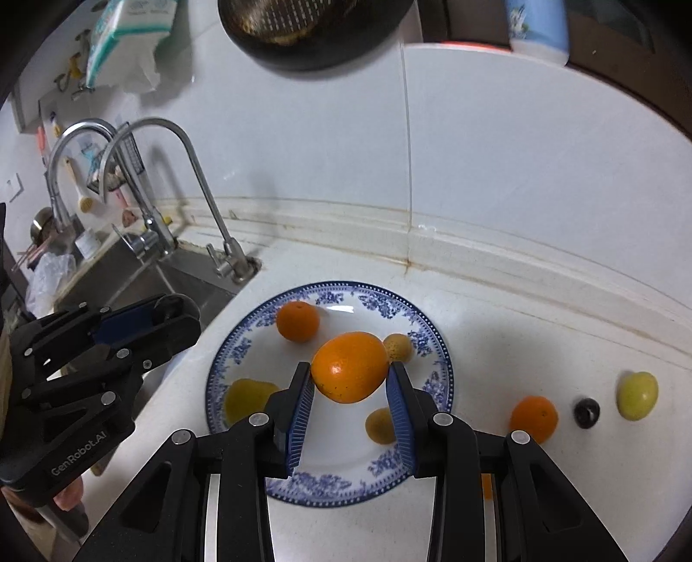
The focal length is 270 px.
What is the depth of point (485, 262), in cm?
26.0
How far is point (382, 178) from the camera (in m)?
0.267
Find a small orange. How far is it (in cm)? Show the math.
Location: (298, 321)
Edge pixels: (276, 314), (319, 328)
Size in the image = sqrt((319 - 276)^2 + (328 - 314)^2) = 45 px
Real size ≈ 4.2 cm
Depth = focal length * real size / size in the image = 270 * 4.2 / 45 = 25.2 cm
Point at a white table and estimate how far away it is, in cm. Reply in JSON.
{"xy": [540, 320], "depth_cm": 23.1}
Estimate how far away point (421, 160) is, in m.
0.231
